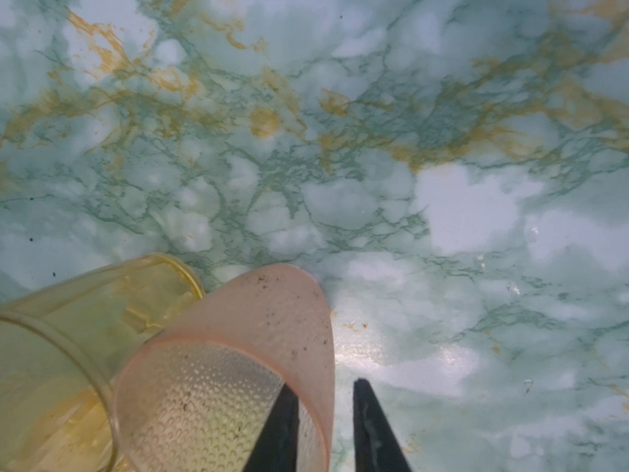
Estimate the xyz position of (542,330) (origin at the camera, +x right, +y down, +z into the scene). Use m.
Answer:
(0.115, 0.044, 0.157)

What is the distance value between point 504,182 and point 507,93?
0.118ft

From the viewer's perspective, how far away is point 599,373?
0.158 m

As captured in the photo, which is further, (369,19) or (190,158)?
(190,158)

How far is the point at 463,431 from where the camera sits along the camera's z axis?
0.181 m

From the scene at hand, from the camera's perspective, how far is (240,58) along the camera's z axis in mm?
142

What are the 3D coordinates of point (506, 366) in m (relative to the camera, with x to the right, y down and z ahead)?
(0.102, 0.064, 0.165)

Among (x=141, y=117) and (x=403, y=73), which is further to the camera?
(x=141, y=117)

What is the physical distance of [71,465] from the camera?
5.06 inches

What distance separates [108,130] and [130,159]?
0.68 inches

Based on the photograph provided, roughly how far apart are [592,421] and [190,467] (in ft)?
0.657

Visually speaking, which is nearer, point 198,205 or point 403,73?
point 403,73

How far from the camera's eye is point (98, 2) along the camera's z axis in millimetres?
145

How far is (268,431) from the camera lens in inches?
2.88

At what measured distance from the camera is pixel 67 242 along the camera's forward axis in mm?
188

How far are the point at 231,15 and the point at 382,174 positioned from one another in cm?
9.8

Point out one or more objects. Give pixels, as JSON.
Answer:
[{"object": "pink tumbler", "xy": [241, 335]}]

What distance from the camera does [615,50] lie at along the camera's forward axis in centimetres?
12.0
